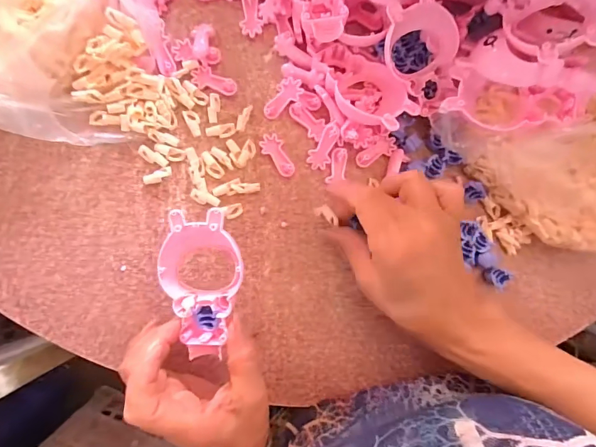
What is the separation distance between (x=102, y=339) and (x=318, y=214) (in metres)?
0.203

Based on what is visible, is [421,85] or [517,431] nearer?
[517,431]

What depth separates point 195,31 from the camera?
1.029ft

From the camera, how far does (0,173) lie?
0.296 m

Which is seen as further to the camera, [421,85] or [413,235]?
[421,85]

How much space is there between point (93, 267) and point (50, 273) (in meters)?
0.032

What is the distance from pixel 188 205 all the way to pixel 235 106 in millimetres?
96

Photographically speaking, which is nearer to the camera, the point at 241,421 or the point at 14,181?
the point at 241,421

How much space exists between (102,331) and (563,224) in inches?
15.50

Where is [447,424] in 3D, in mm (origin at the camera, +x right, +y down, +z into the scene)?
(87, 117, 228)

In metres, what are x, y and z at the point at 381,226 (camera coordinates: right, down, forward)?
(0.056, 0.002, 0.256)

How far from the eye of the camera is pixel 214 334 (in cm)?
27.1

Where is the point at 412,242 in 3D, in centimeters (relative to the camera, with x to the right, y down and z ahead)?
(7.5, 1.2, 25.1)

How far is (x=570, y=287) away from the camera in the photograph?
0.364 meters

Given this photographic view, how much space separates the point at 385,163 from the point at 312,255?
0.105 meters

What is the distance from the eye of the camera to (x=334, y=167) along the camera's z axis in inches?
13.05

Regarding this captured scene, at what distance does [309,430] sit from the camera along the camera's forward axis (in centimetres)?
29.3

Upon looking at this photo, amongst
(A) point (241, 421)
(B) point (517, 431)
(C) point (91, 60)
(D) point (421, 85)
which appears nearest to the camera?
(B) point (517, 431)

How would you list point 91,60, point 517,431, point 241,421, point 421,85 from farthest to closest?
point 421,85
point 91,60
point 241,421
point 517,431

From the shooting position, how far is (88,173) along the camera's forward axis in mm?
304

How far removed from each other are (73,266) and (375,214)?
0.241m

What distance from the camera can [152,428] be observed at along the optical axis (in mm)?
221

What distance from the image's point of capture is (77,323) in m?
0.300
